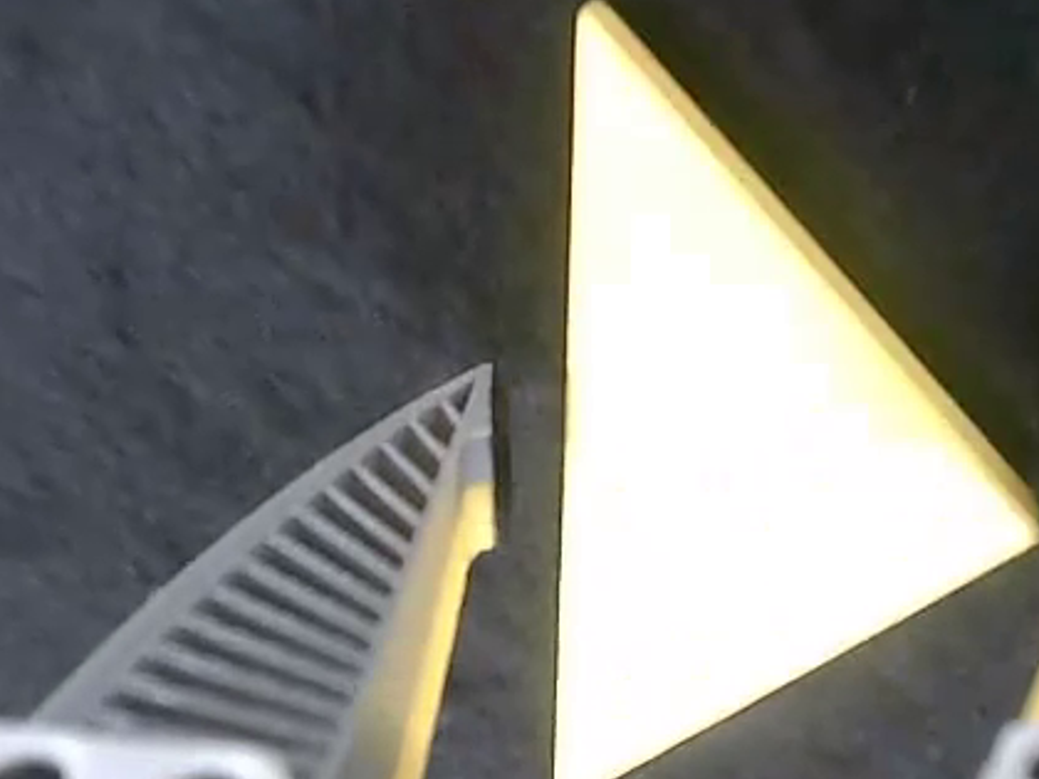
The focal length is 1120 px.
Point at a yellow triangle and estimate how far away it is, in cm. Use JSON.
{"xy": [716, 443], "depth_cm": 11.4}
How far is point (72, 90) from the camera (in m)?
0.120
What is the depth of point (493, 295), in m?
0.119
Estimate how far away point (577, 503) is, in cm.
12.0
